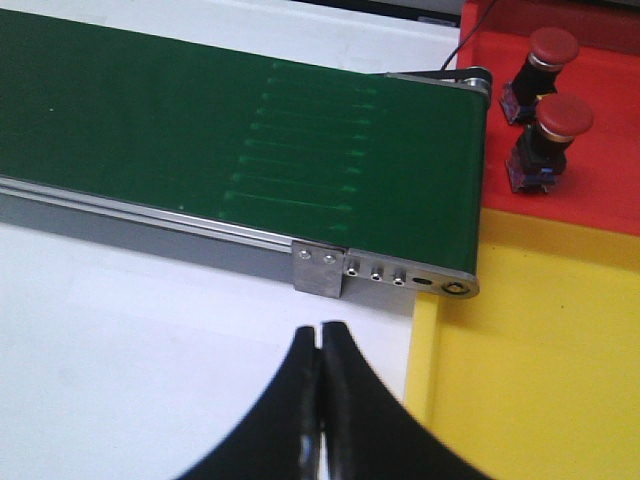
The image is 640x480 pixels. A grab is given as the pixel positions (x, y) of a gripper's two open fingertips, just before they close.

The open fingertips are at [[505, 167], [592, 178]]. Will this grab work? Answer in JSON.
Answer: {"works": false, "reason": "slips"}

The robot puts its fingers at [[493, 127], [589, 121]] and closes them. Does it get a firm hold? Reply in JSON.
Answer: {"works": true}

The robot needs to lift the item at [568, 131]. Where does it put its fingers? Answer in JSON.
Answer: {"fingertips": [[510, 123], [587, 159]]}

